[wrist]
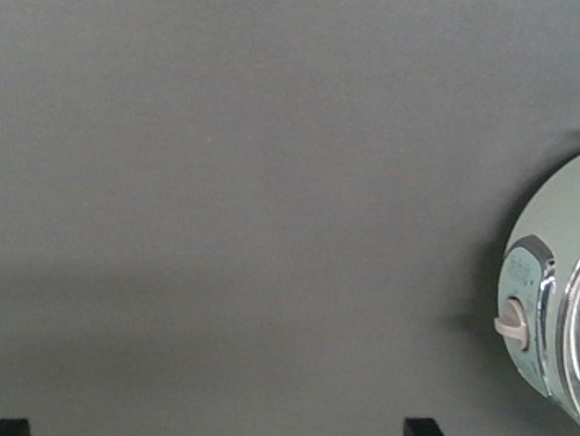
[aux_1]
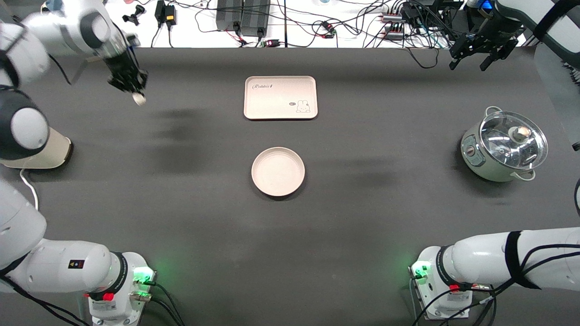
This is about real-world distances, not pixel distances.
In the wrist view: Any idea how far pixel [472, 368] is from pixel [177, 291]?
278 mm
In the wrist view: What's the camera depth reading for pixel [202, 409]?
597 mm
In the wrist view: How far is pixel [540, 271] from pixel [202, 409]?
326 mm
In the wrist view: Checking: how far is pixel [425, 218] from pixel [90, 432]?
375 mm
